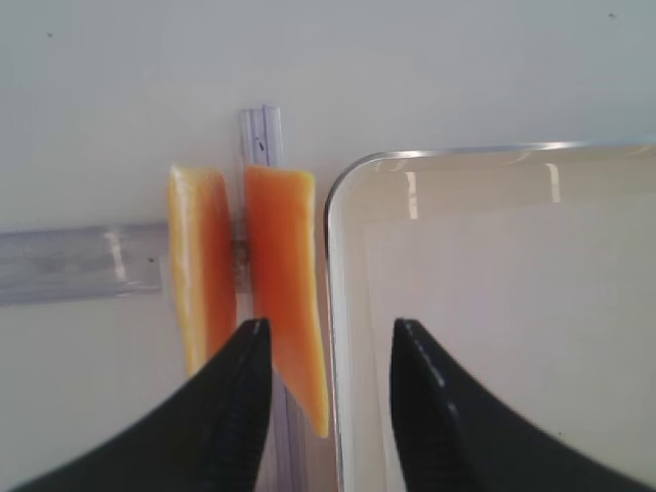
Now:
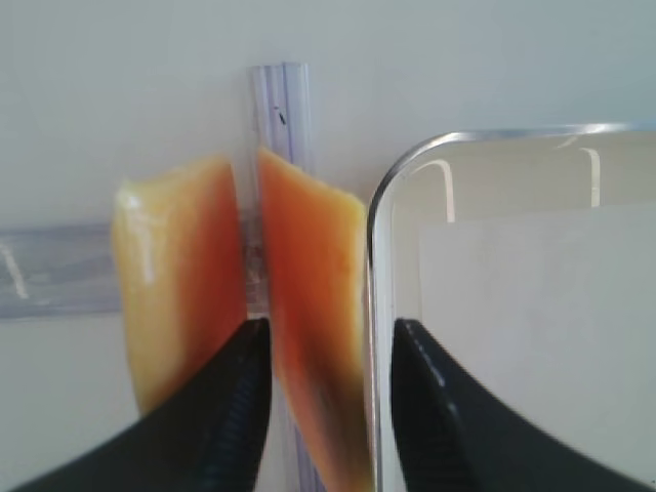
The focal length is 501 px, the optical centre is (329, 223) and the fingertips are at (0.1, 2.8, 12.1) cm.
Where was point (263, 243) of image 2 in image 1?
[247, 236]
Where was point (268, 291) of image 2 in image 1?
[250, 275]
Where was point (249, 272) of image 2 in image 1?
[236, 261]
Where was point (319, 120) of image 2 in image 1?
[288, 147]
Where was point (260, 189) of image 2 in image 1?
[246, 194]
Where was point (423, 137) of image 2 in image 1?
[367, 153]
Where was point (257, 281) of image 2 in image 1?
[242, 267]
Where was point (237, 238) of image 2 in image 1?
[228, 234]
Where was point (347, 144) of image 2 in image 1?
[309, 162]
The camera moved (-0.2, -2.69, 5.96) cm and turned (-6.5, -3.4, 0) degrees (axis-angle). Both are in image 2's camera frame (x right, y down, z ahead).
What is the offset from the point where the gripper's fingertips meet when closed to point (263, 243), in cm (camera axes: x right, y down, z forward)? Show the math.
Same point in image 1: (247, 236)
Lens distortion: small
With the camera's turn undone = (247, 236) rotated by (6.5, 3.4, 0) degrees = (277, 179)
Shift in y = 179 - 243 = -64 px
Pixels from centre = 179 - 223 = -44 px
Depth = (focal length * move down - pixels from centre * move ahead) / shift = (501 * (-2.69) - (-44) * 5.96) / (-64) = (-1347.69 - (-262.24)) / (-64) = -1085.45 / (-64) = 17.0 cm
Right of the camera = (x - centre x) * depth / focal length = (263 - 329) * 17.0 / 501 = -2.2 cm
Down from the camera = (y - centre y) * depth / focal length = (243 - 223) * 17.0 / 501 = 0.7 cm
Offset = (right, down, depth) - fingertips = (-2.2, 0.7, 17.0) - (0.1, 2.8, 12.1) = (-2.3, -2.1, 4.9) cm
Between the fingers? no
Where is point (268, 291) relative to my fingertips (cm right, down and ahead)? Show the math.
Same point in image 1: (250, 275)
Lens distortion: small
With the camera's turn undone = (250, 275) rotated by (6.5, 3.4, 0) degrees = (281, 218)
Shift in y = 218 - 291 = -73 px
Pixels from centre = 218 - 223 = -5 px
Depth = (focal length * move down - pixels from centre * move ahead) / shift = (501 * (-2.69) - (-5) * 5.96) / (-73) = (-1347.69 - (-29.8)) / (-73) = -1317.89 / (-73) = 18.1 cm
Right of the camera = (x - centre x) * depth / focal length = (268 - 329) * 18.1 / 501 = -2.2 cm
Down from the camera = (y - centre y) * depth / focal length = (291 - 223) * 18.1 / 501 = 2.5 cm
Offset = (right, down, depth) - fingertips = (-2.2, 2.5, 18.1) - (0.1, 2.8, 12.1) = (-2.3, -0.3, 6.0) cm
Between the fingers? no
